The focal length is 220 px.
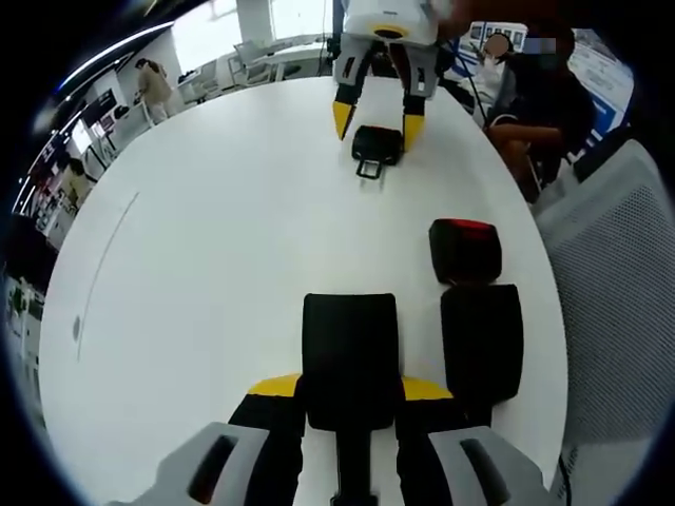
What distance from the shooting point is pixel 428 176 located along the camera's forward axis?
0.206 metres

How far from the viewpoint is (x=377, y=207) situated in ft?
0.607

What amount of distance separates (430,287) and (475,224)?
58 mm

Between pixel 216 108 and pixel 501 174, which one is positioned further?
pixel 216 108

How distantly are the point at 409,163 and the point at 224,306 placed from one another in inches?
8.71

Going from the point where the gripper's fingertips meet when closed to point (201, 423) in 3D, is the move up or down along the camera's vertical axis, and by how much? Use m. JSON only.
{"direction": "down", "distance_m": 0.051}

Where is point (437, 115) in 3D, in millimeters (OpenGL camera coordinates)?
(147, 253, -283)

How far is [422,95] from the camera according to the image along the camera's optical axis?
6.77 inches

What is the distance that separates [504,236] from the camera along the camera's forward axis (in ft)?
0.569

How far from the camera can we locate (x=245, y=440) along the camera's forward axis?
4.9 centimetres

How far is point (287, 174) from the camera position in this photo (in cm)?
20.7

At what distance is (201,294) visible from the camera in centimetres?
15.0

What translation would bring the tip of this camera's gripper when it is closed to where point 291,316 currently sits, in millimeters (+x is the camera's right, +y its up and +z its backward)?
(-41, 27, -28)

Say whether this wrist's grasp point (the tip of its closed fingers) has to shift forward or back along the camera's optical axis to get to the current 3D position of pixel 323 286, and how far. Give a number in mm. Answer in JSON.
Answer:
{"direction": "forward", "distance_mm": 38}

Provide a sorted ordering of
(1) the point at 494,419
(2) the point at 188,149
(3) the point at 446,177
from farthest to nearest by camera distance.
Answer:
(2) the point at 188,149 → (3) the point at 446,177 → (1) the point at 494,419

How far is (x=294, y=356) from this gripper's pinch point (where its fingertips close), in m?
0.041

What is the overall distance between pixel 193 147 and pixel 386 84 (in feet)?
1.305

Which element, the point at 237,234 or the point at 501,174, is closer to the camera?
the point at 237,234

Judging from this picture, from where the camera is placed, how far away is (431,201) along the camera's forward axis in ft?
0.621

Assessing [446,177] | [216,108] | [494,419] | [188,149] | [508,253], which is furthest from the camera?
[216,108]

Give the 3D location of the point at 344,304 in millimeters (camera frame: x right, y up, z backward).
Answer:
(-2, -18, -114)

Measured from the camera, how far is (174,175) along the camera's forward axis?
226mm

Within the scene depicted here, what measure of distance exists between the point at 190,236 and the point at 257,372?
0.473ft

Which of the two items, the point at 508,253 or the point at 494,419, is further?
the point at 508,253

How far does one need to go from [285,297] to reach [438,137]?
274mm

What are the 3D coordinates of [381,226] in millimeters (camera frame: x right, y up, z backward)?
(27, 35, -176)

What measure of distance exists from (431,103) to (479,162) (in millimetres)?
191
